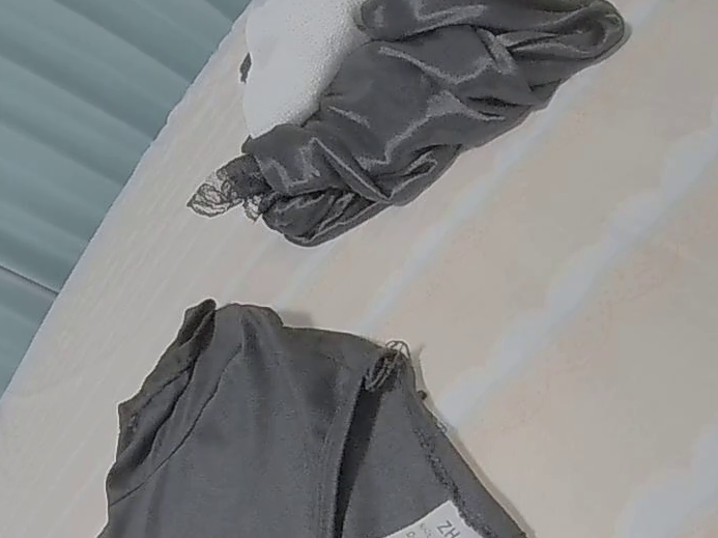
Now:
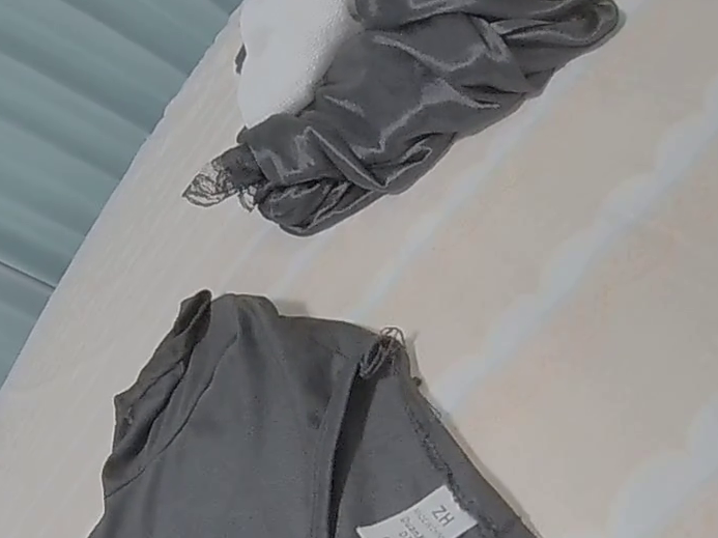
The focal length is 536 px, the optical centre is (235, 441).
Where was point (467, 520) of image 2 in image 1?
[473, 536]
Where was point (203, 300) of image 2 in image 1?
[207, 309]
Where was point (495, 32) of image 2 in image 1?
[501, 44]
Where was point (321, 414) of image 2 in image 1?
[326, 426]
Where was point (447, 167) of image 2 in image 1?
[452, 179]
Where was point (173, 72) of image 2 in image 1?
[175, 77]
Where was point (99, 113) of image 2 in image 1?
[100, 117]
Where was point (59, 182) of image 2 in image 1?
[60, 187]
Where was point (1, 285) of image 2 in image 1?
[2, 290]
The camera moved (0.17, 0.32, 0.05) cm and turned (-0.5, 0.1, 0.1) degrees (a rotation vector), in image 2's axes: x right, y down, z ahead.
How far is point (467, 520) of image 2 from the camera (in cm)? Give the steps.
Same point in image 1: (473, 536)
Lens distortion: too large to triangulate
Depth ≈ 15.0 cm
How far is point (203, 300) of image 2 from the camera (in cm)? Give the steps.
Same point in image 1: (207, 309)
Lens distortion: small
With the camera's turn undone = (207, 309) rotated by (0.5, -0.1, -0.1) degrees = (206, 304)
Parallax in y = 304 - 300 = 4 px, too small to triangulate
Depth ≈ 37.0 cm
